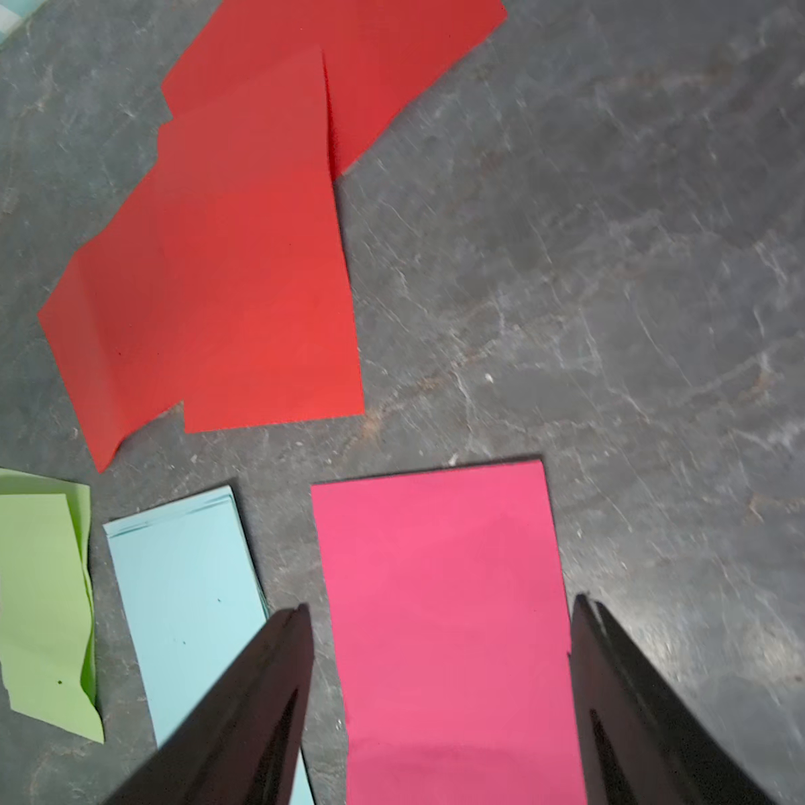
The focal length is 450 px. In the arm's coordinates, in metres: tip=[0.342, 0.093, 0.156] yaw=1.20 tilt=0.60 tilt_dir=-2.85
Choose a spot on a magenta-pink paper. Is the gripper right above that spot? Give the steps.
Magenta-pink paper: pixel (440, 592)
Where the gripper would land: (546, 496)
Offset right in the image ~ -0.059 m
Offset up in the image ~ -0.057 m
Image right, in the arm's axes = (cos(yaw), sin(yaw)) = (cos(1.20), sin(1.20)) = (0.362, 0.932)
Image up, in the arm's axes = (-sin(yaw), cos(yaw)) = (-0.932, 0.362)
Move = offset right * image right + offset up * image up = -0.059 * (0.362, 0.932) + (-0.057) * (-0.932, 0.362) = (0.032, -0.076) m
New position = tip + move = (0.342, 0.093) + (0.032, -0.076) = (0.374, 0.017) m
Length of the move = sqrt(0.032**2 + (-0.076)**2) = 0.082 m
Lined up (within 0.02 m)? 0.082 >= 0.02, so no
